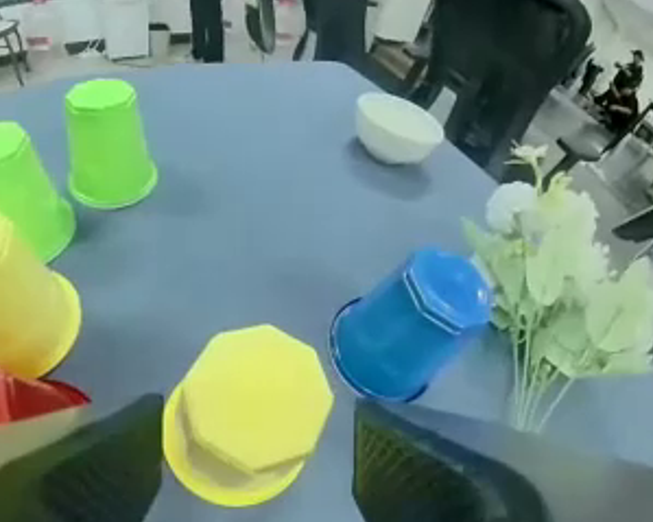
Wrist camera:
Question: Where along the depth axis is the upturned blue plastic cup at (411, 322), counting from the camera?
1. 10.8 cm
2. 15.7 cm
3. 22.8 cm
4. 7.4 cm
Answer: 2

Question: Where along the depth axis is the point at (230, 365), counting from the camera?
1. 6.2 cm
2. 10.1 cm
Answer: 2

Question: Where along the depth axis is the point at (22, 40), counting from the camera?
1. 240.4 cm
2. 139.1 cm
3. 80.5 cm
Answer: 2

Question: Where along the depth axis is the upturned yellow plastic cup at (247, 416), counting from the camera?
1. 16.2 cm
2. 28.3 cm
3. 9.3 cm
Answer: 3

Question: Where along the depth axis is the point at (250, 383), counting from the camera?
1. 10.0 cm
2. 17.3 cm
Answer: 1

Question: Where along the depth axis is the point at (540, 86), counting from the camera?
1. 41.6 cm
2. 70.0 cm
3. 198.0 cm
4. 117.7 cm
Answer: 2

